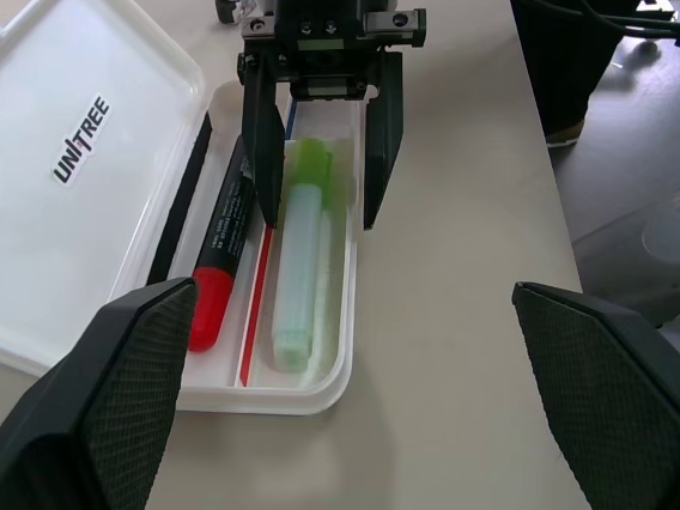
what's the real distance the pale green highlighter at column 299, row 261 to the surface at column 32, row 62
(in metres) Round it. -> About 0.14 metres.
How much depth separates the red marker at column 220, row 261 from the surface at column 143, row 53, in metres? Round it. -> Close to 0.06 metres.
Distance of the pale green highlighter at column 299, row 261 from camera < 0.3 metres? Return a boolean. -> true
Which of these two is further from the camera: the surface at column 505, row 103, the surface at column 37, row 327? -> My answer is the surface at column 505, row 103.
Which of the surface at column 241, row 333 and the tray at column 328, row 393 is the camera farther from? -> The surface at column 241, row 333 sits farther back.
